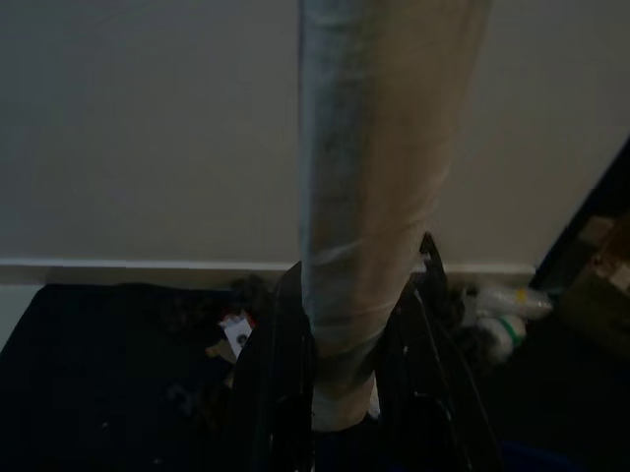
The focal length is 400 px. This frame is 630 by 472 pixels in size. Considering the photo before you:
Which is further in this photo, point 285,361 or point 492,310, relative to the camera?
point 492,310

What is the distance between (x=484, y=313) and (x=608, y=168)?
23.8 centimetres

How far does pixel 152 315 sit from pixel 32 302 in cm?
18.5

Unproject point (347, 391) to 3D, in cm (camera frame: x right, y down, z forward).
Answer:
(0.7, 3.3, 8.4)

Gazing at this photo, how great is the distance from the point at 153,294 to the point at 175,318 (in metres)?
0.07

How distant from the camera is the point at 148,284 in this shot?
22.62 inches

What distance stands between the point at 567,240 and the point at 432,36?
1.920 ft

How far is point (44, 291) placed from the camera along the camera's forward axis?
57.9 centimetres

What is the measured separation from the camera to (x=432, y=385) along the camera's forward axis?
62 mm

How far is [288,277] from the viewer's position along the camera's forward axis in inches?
3.11

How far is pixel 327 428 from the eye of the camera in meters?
0.10

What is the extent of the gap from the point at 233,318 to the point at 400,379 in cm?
49.3

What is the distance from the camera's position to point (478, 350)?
51.7 centimetres

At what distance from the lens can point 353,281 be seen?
62 millimetres

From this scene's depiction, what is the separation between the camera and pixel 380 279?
63 mm

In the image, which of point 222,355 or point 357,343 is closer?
point 357,343

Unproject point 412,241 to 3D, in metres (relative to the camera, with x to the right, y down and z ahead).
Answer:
(0.015, 0.001, 0.062)

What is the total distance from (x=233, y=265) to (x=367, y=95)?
0.52m

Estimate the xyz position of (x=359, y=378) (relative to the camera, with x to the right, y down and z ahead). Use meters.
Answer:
(0.009, 0.029, 0.081)

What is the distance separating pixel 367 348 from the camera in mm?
74
